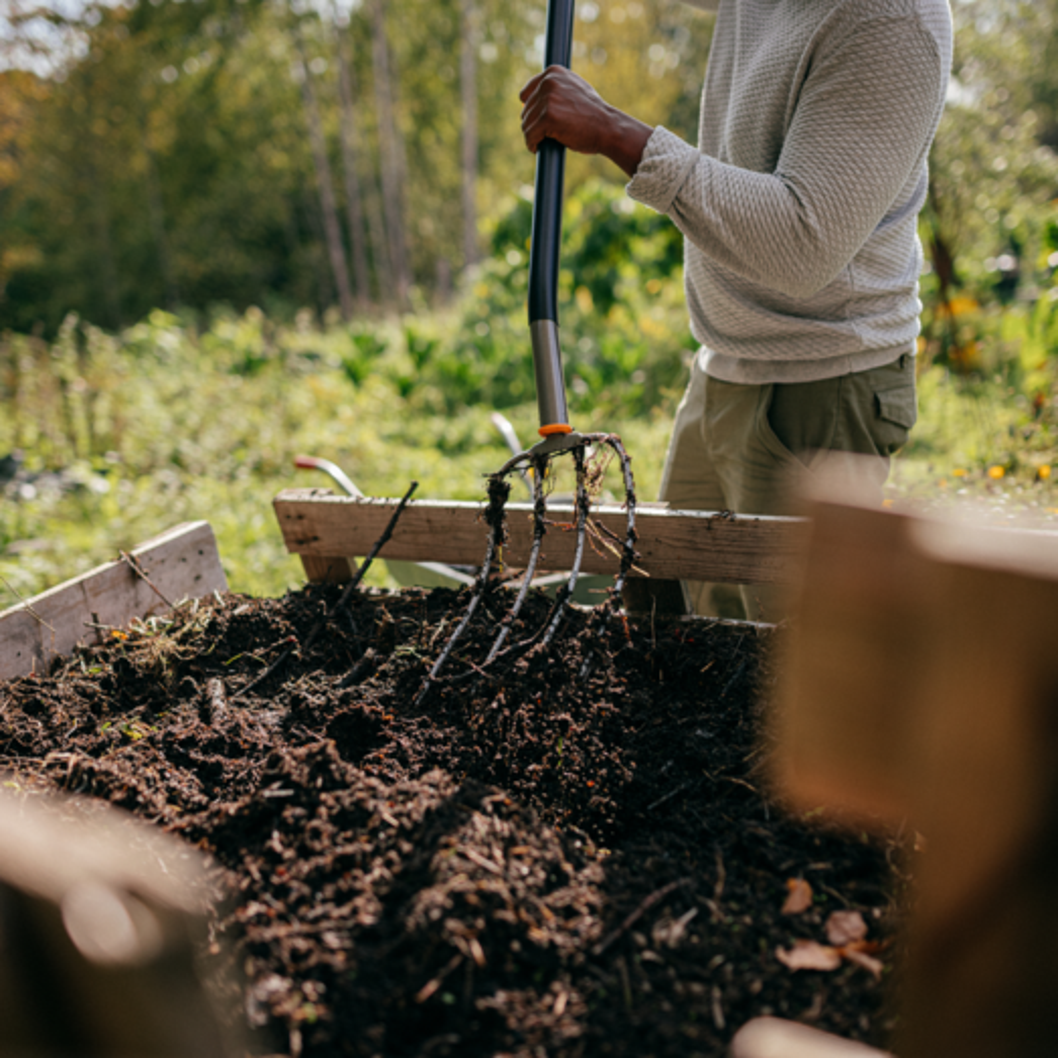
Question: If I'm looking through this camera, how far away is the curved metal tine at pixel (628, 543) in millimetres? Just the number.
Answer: 1135

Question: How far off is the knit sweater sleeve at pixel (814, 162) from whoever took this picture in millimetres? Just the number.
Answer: 993

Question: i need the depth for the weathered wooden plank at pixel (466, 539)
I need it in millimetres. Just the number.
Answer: 1294

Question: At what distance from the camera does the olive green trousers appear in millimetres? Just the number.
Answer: 1223

